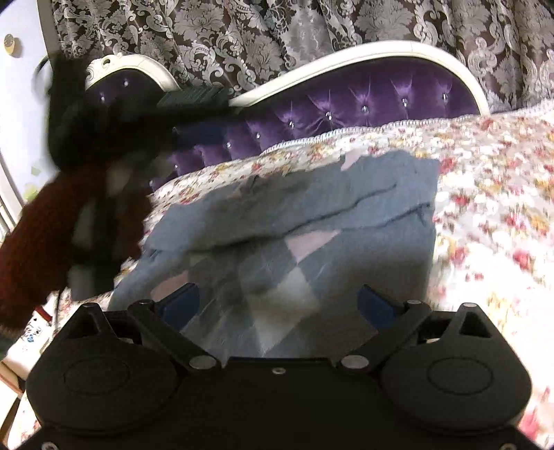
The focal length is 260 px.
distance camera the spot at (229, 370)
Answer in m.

0.054

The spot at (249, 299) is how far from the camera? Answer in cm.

21.7

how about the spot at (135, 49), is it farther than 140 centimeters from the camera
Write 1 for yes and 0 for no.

0

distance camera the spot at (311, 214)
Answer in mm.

295

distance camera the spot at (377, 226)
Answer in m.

0.235

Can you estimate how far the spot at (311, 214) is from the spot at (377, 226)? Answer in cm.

8.4

